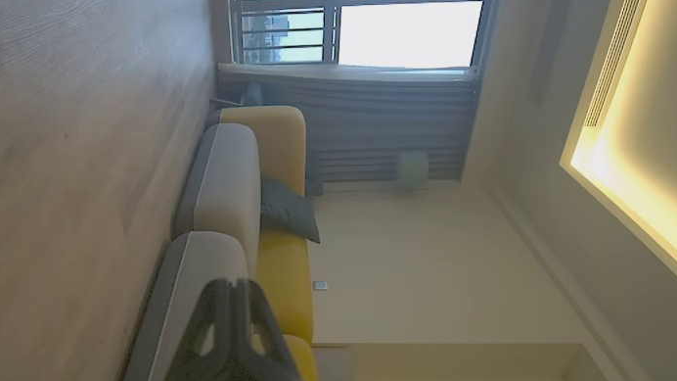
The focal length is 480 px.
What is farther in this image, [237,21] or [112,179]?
[237,21]

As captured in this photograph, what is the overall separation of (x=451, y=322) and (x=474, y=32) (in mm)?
2879

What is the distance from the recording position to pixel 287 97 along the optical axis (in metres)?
4.014

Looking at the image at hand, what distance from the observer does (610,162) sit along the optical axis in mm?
3906

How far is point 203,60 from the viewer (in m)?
3.159

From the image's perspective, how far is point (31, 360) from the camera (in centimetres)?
82.5

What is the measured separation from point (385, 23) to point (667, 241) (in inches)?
105.75

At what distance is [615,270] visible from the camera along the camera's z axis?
3.441m

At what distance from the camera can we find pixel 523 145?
4.665 meters

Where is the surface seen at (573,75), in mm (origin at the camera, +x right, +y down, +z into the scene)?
(1759, -863, 4109)

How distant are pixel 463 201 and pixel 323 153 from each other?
1.306 meters

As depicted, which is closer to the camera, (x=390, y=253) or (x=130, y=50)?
(x=130, y=50)

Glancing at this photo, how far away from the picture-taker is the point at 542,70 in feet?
14.695

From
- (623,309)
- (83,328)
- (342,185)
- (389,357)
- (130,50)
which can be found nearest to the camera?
(83,328)

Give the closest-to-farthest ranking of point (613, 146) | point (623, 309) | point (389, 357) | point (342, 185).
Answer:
point (389, 357) < point (623, 309) < point (613, 146) < point (342, 185)

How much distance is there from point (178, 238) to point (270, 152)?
141.5 centimetres

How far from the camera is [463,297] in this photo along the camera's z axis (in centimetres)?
326.5

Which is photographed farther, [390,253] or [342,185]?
[342,185]

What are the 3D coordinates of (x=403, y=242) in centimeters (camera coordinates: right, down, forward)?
(47.0, 39.7, 374.2)

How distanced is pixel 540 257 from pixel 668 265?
95.0cm

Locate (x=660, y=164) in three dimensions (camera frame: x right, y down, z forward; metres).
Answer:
(2.038, -0.156, 3.477)

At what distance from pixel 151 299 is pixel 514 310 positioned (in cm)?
245.1

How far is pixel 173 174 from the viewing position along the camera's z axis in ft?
7.026
